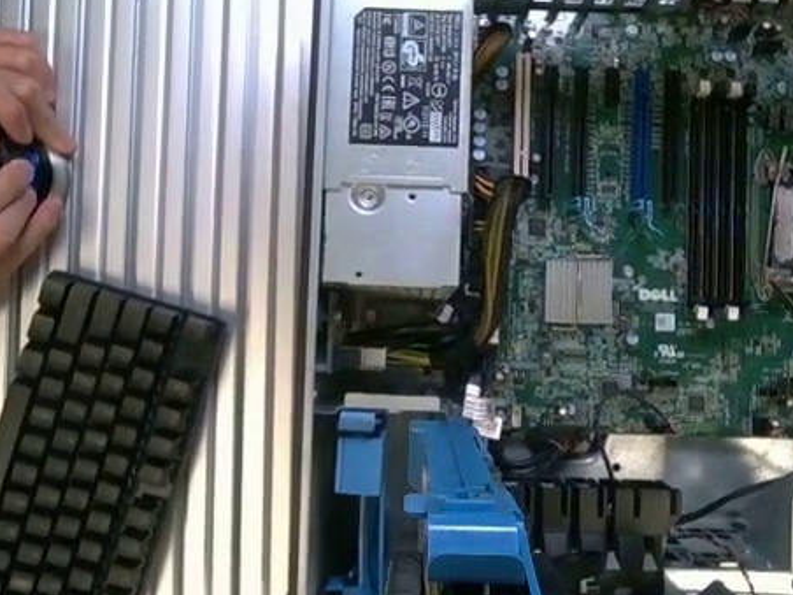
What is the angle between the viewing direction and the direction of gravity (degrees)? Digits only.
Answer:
5
